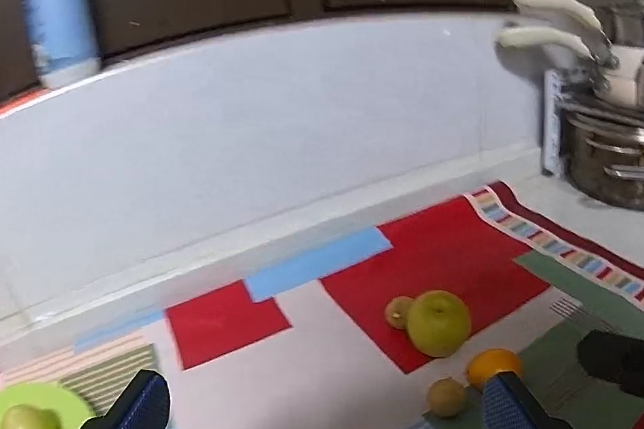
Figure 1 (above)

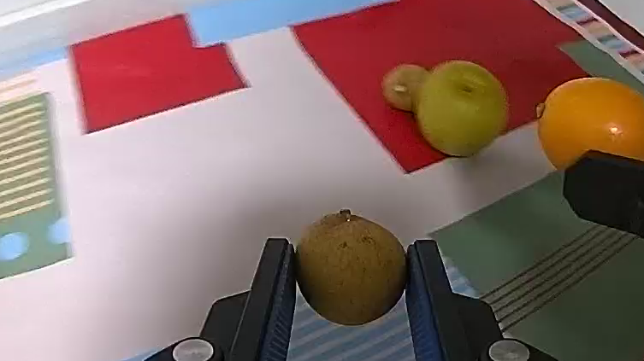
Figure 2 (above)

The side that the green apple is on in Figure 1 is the right.
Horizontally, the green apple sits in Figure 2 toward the right.
